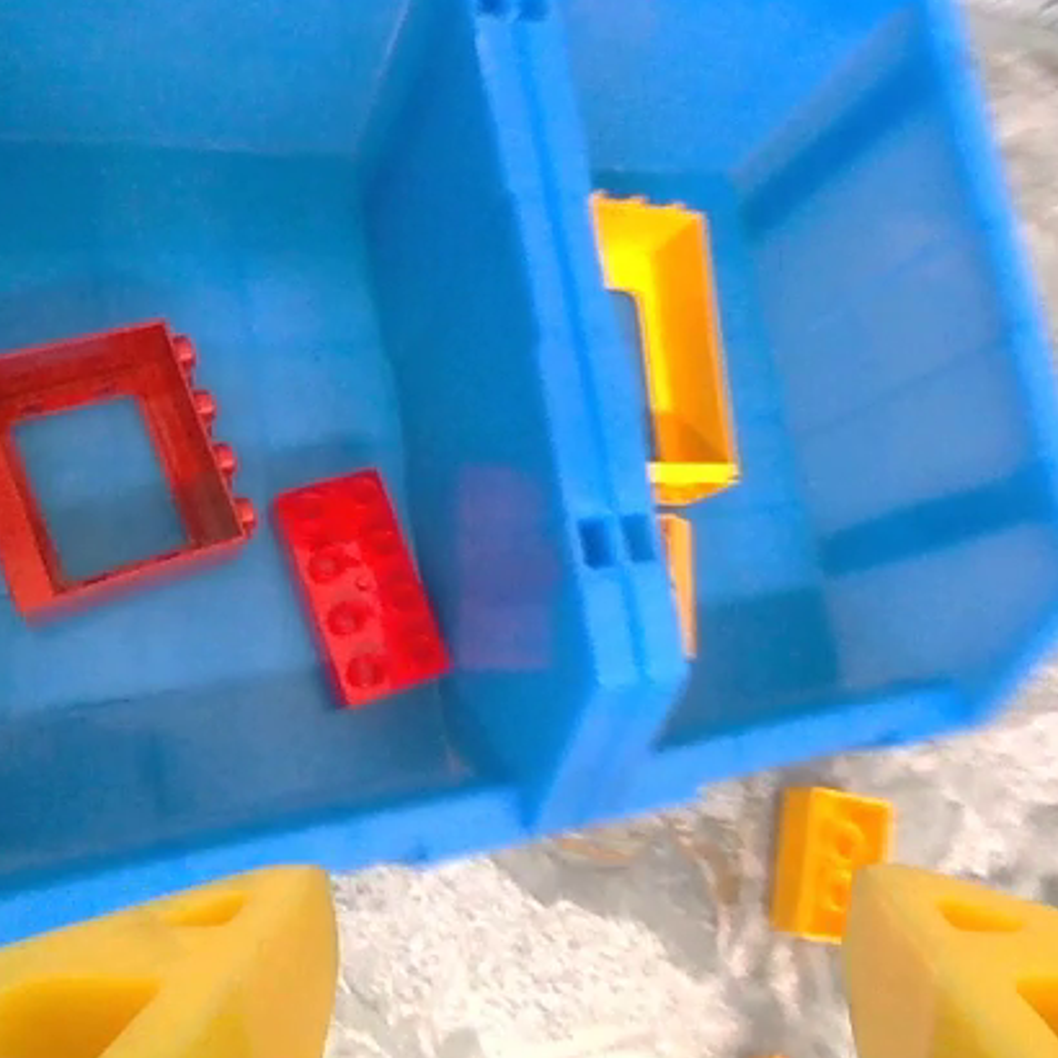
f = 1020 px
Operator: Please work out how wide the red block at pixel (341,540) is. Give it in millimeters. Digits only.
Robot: 32
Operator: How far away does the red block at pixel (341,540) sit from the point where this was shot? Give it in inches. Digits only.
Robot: 11.4
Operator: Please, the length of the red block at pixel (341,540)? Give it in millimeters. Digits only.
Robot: 63
